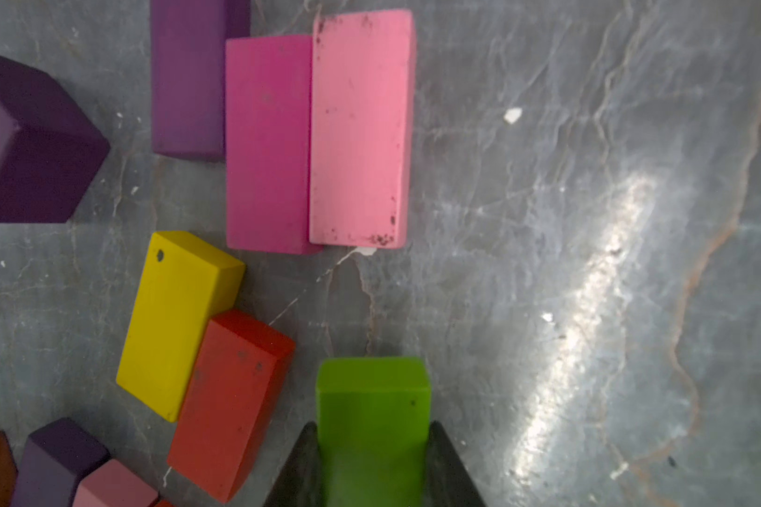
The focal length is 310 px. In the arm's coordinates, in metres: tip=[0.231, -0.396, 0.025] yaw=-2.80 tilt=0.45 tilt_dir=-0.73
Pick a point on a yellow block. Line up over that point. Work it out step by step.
Yellow block: pixel (192, 276)
Going straight down, the gripper lands at: (371, 436)
Offset right in the image: about -0.064 m
Offset up in the image: about 0.044 m
Image right, in the arm's axes = (cos(yaw), sin(yaw)) = (cos(-2.80), sin(-2.80)) = (-0.942, -0.335)
Image up, in the arm's axes = (-sin(yaw), cos(yaw)) = (0.335, -0.942)
Move = offset right * image right + offset up * image up = -0.064 * (-0.942, -0.335) + 0.044 * (0.335, -0.942) = (0.075, -0.020) m
New position = tip + move = (0.231, -0.396) + (0.075, -0.020) = (0.306, -0.416) m
Distance to move = sqrt(0.075^2 + (-0.020)^2) = 0.078 m
Lined up already (within 0.02 m)? 0.078 >= 0.02, so no
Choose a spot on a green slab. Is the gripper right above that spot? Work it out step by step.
Green slab: pixel (372, 393)
Going straight down, the gripper lands at: (371, 436)
Offset right in the image: about 0.004 m
Offset up in the image: about 0.019 m
Image right, in the arm's axes = (cos(yaw), sin(yaw)) = (cos(-2.80), sin(-2.80)) = (-0.942, -0.335)
Image up, in the arm's axes = (-sin(yaw), cos(yaw)) = (0.335, -0.942)
Move = offset right * image right + offset up * image up = 0.004 * (-0.942, -0.335) + 0.019 * (0.335, -0.942) = (0.003, -0.019) m
New position = tip + move = (0.231, -0.396) + (0.003, -0.019) = (0.234, -0.415) m
Distance to move = sqrt(0.003^2 + (-0.019)^2) = 0.019 m
Lined up (within 0.02 m)? 0.019 < 0.02, so yes
